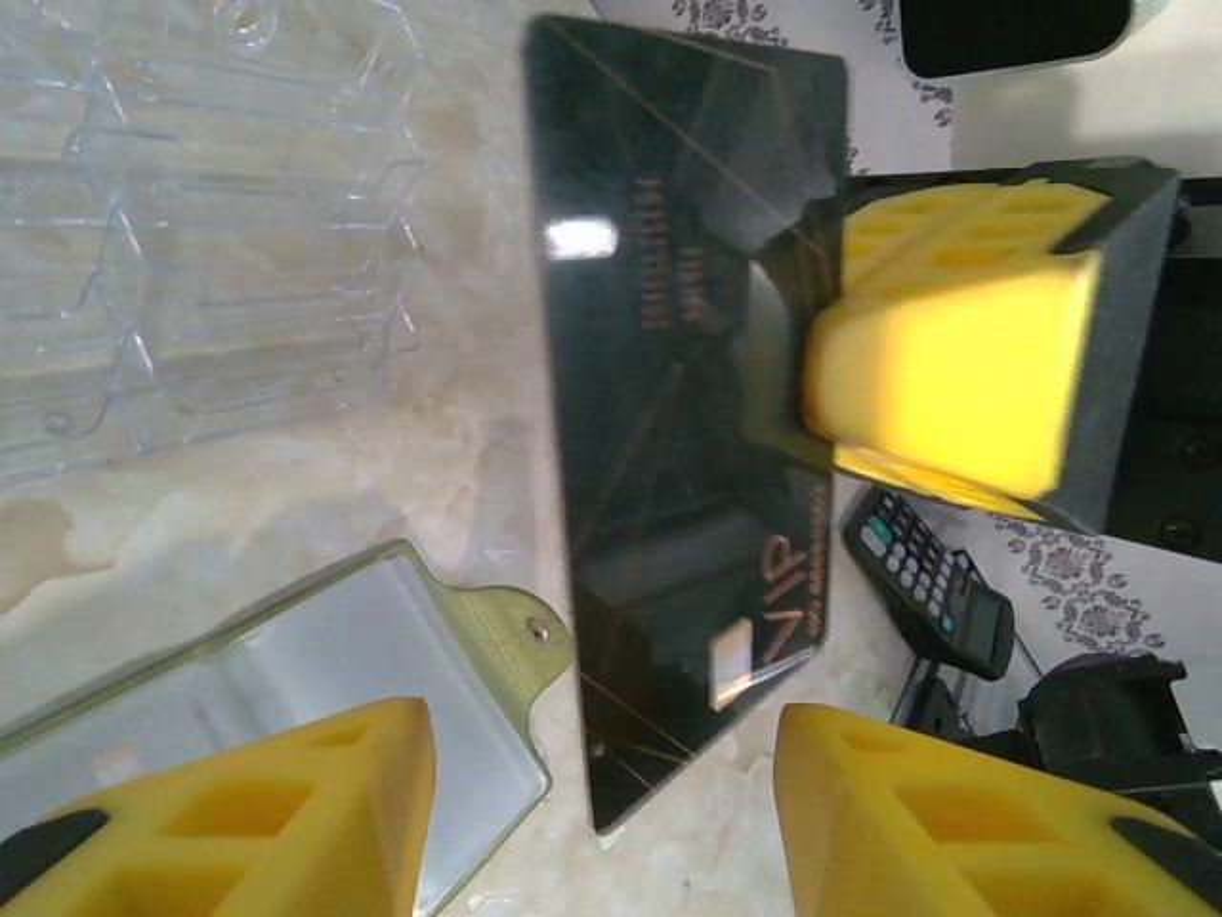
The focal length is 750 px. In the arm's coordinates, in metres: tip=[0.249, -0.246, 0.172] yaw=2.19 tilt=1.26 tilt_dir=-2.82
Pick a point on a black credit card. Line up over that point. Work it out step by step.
Black credit card: at (688, 383)
Where the gripper would land: (604, 739)
Error right in the picture: about -0.014 m, after correcting for the viewing angle (in raw pixels, the point is right of the landing spot)
Error up in the picture: about 0.030 m
Picture right, in the arm's axes = (cos(yaw), sin(yaw)) = (cos(2.19), sin(2.19)) = (-0.580, 0.814)
Picture up, in the arm's axes = (-sin(yaw), cos(yaw)) = (-0.814, -0.580)
Move = error right * picture right + error up * picture up = -0.014 * (-0.580, 0.814) + 0.030 * (-0.814, -0.580) = (-0.016, -0.029) m
Goal = tip + move = (0.249, -0.246) + (-0.016, -0.029) = (0.233, -0.275) m
Length of the move = sqrt((-0.016)^2 + (-0.029)^2) = 0.033 m
Lined up before moving (within 0.02 m)? 0.033 >= 0.02, so no
